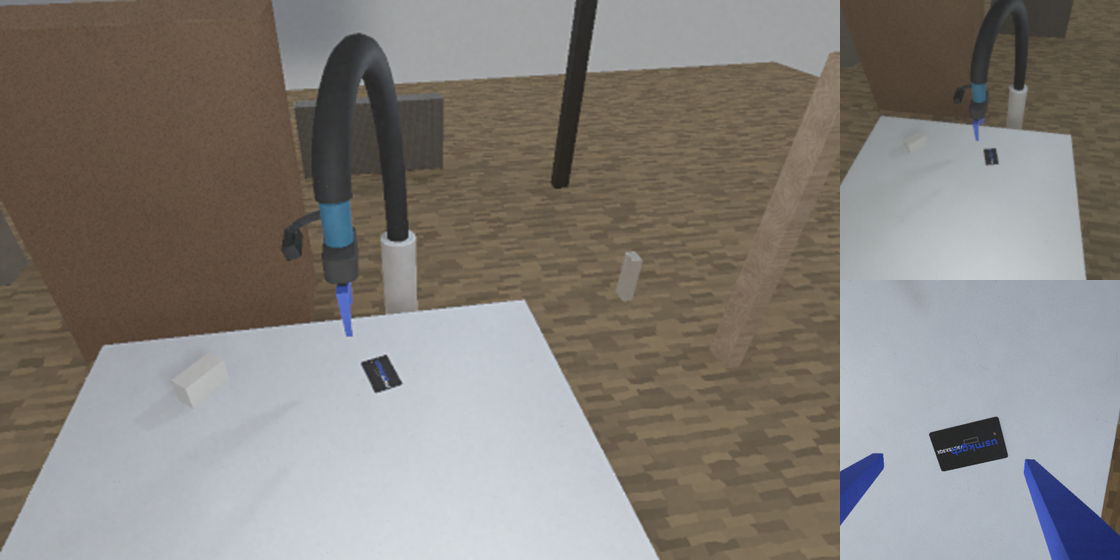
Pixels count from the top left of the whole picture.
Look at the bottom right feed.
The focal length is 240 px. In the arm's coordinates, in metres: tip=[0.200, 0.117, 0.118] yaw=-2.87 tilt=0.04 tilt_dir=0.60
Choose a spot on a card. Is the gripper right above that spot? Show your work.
Card: pixel (969, 444)
Spot straight below the gripper: (970, 408)
Gap right in the image ≈ 0.000 m
Gap up in the image ≈ -0.046 m
Image right, in the arm's axes = (cos(yaw), sin(yaw)) = (cos(-2.87), sin(-2.87)) = (-0.963, -0.268)
Image up, in the arm's axes = (-sin(yaw), cos(yaw)) = (0.268, -0.963)
Move = gap right × image right + gap up × image up = 0.000 × (-0.963, -0.268) + (-0.046) × (0.268, -0.963) = (-0.012, 0.044) m
Goal = tip + move = (0.200, 0.117) + (-0.012, 0.044) = (0.188, 0.161) m
Distance to move = √((-0.012)² + 0.044²) = 0.046 m
Lined up (within 0.02 m)? 0.046 ≥ 0.02, so no
